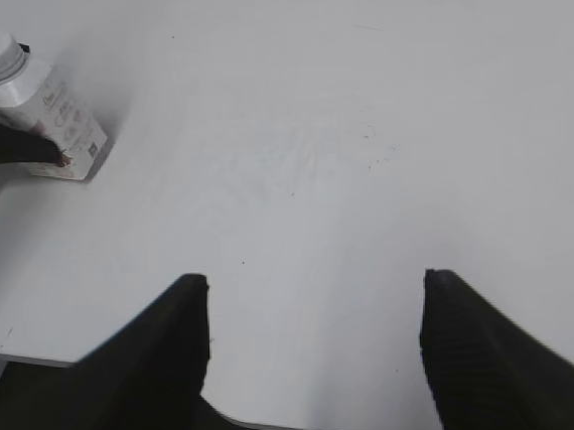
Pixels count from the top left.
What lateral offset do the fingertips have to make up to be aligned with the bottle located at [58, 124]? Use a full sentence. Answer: The left-right offset of the bottle located at [58, 124] with respect to the end effector is 205 mm to the left.
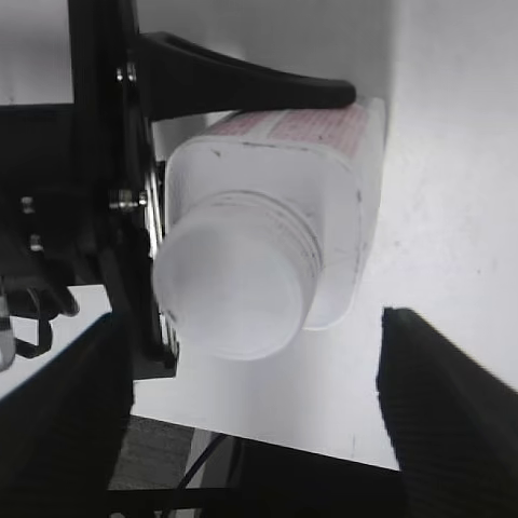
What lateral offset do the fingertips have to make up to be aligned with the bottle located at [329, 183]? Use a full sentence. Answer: The left-right offset of the bottle located at [329, 183] with respect to the end effector is 19 mm to the right.
